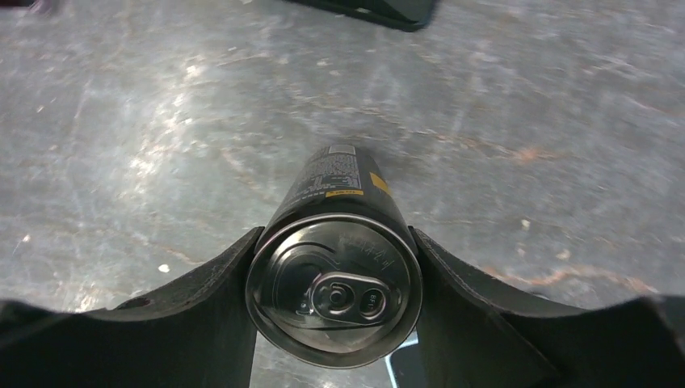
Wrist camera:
Prompt: Check whether the spot at pixel 434,178 lies at a greater depth than the spot at pixel 178,356. Write 1 for yes and 0 for no.
Response: 1

Prompt: Camera-wise, the spot at pixel 368,287 or the spot at pixel 479,196, which is closer?
Response: spot at pixel 368,287

Prompt: More than 40 cm between the camera and the spot at pixel 23,229? Write 1 for yes and 0 for no.
Response: 0

